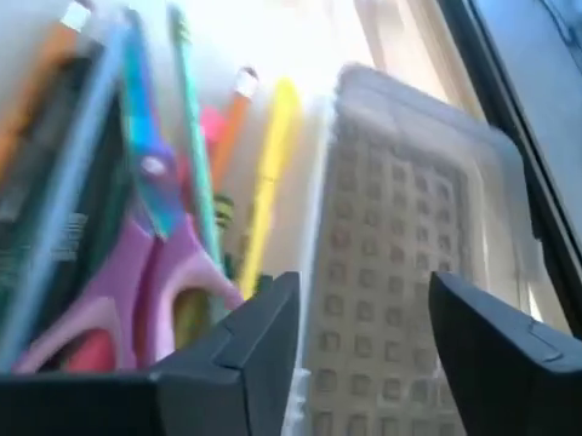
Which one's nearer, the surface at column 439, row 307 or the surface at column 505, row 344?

The surface at column 505, row 344.

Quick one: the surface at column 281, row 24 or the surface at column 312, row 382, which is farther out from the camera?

The surface at column 281, row 24.

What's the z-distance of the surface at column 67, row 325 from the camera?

132 mm.

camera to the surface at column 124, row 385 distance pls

36 mm.

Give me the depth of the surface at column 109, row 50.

185 mm.

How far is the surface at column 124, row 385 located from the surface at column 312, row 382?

152 mm.

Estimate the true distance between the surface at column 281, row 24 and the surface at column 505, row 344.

235 mm.

